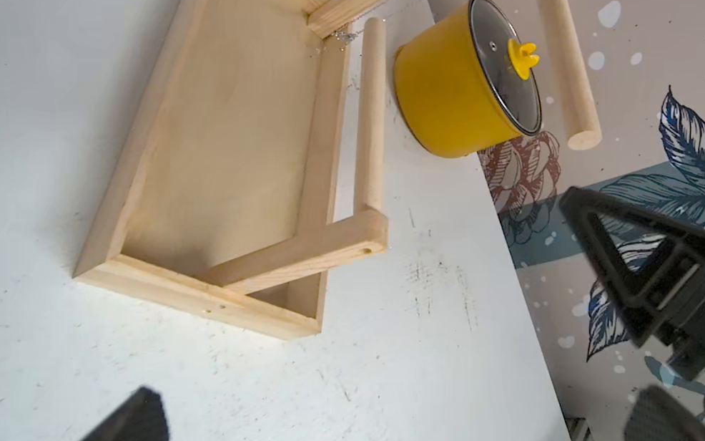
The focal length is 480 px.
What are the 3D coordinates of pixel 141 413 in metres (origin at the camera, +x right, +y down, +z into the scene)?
(-0.037, 0.031, 0.097)

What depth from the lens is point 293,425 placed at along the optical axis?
367 mm

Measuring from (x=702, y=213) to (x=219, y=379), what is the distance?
585mm

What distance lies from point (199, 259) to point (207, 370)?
0.211 feet

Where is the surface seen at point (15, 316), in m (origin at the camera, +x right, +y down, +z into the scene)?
(-0.162, 0.041, 0.262)

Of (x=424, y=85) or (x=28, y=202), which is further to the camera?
(x=424, y=85)

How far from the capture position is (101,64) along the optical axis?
316 millimetres

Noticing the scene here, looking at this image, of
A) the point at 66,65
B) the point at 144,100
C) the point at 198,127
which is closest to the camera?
the point at 66,65

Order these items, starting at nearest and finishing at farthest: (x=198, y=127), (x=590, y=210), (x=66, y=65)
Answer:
(x=590, y=210) < (x=66, y=65) < (x=198, y=127)

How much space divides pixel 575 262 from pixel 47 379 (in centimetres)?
64.8

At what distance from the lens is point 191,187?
0.343 metres

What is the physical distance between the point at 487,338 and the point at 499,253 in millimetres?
124

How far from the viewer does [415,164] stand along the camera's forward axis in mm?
567

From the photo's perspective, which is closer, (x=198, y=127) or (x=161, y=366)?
(x=161, y=366)

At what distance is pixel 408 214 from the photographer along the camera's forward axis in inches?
20.98

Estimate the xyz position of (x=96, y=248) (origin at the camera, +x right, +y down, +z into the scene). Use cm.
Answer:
(-13.4, 1.1, 27.4)

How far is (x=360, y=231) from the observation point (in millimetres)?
239

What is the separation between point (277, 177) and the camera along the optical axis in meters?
0.403

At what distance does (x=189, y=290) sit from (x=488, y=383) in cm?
39.5

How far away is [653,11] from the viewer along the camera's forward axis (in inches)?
22.29

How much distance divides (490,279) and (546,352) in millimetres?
213

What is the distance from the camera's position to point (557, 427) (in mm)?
665

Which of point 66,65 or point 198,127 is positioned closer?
point 66,65
